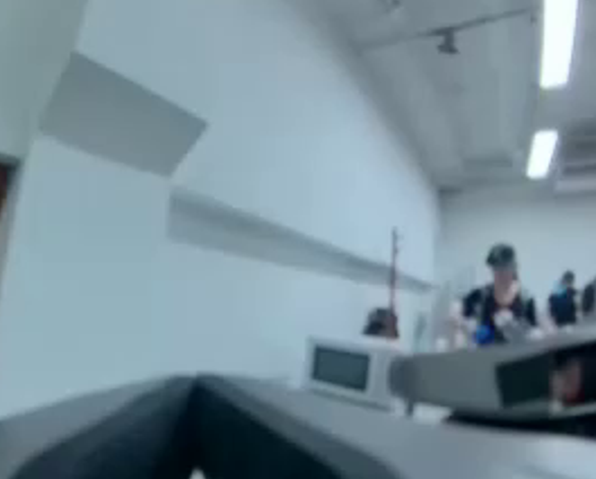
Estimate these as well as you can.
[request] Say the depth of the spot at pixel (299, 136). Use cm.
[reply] 176.9 centimetres.
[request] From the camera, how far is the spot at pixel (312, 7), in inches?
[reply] 87.1 inches.
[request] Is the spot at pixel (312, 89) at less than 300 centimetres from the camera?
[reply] Yes.
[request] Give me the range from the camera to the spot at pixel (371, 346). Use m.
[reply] 1.508 metres.
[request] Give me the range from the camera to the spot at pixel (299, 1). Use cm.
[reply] 202.9 centimetres.
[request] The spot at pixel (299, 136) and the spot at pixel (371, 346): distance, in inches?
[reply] 42.2 inches.
